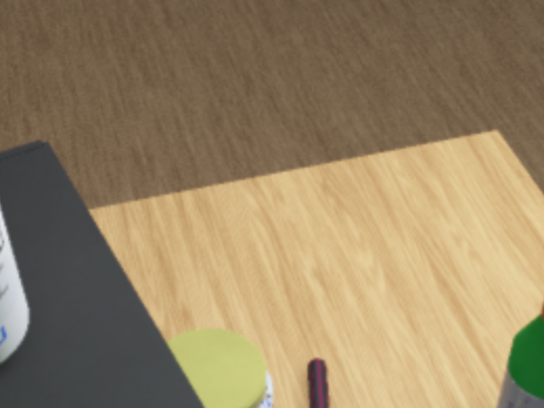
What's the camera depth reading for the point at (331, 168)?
37.7 in
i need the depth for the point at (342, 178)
37.3 in
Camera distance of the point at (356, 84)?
106.7 in
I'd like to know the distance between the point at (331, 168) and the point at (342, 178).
0.7 in
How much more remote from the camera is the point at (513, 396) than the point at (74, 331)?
8.1 in
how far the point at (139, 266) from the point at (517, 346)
13.9 in
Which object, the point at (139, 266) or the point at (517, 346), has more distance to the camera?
the point at (139, 266)
